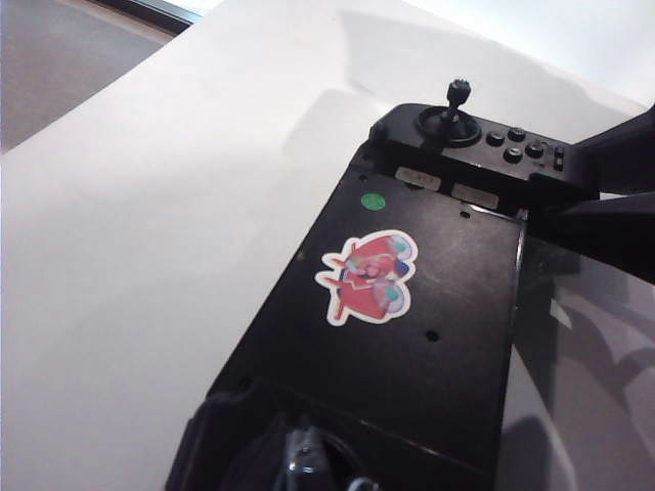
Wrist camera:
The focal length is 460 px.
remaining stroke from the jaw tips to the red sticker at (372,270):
0.08m.
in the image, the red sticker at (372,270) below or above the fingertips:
Above.
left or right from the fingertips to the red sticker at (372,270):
Right.
